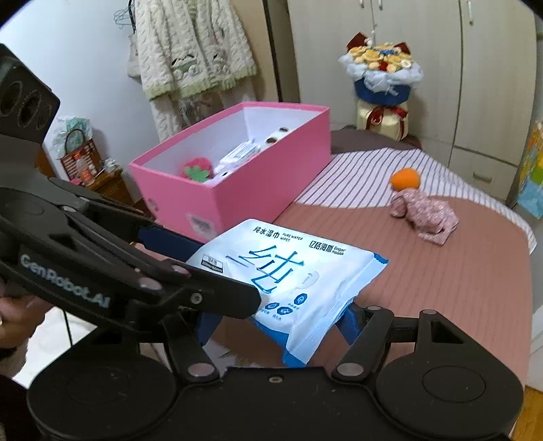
The distance from the surface at (266,316) to the surface at (168,237) is 9.3cm.
The depth of the surface at (211,311) is 10.3cm.
The front-to-back separation from the surface at (168,237) back to the surface at (477,183) is 67.1cm.
From the lens, the surface at (394,303) is about 24.2cm away.
Seen from the camera, the surface at (146,178) lies further off than the surface at (444,275) by about 6.0cm.
The estimated distance from the surface at (146,178) to the surface at (477,183) is 121.3cm.
